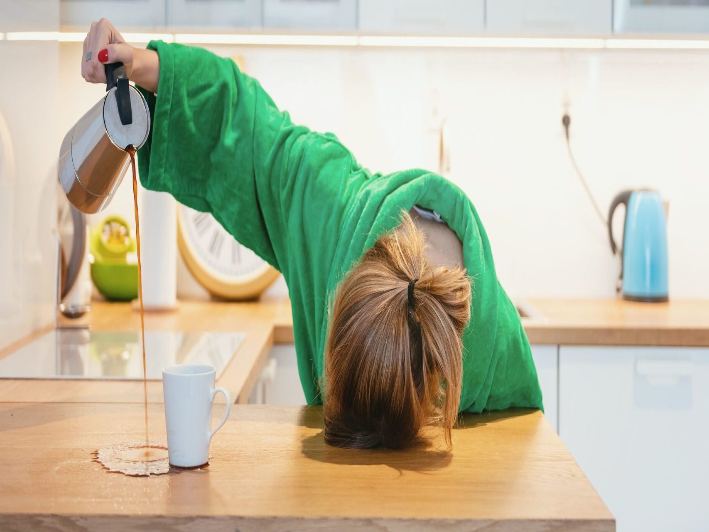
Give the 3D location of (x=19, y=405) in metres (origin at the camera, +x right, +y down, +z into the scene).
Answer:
(-0.48, 0.20, 1.18)

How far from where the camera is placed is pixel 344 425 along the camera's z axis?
947 mm

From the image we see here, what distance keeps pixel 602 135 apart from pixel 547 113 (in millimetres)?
170

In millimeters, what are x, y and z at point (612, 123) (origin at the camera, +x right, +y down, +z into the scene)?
(736, -406, 2365)

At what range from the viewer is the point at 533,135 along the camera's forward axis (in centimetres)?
236

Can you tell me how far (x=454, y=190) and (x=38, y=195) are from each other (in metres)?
1.14

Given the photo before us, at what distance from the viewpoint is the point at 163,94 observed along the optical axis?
3.84 feet

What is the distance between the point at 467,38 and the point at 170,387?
162 cm

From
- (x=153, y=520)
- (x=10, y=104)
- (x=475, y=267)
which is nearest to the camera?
(x=153, y=520)

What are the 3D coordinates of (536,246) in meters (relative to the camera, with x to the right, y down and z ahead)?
(0.52, -0.06, 2.38)

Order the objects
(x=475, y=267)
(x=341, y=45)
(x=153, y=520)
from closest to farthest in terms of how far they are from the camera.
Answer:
(x=153, y=520)
(x=475, y=267)
(x=341, y=45)

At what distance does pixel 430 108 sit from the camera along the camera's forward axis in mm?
2363

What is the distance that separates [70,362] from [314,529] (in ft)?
3.17

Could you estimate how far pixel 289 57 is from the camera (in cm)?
235

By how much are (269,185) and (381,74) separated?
1.18m

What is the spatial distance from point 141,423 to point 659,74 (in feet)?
6.13

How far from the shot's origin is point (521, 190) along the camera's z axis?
93.4 inches

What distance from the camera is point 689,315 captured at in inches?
82.0

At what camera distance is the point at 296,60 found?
2.36m

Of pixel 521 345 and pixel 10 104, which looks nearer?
pixel 521 345

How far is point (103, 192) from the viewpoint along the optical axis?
1.13m

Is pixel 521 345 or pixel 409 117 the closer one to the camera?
pixel 521 345

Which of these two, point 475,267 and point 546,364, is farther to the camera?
point 546,364
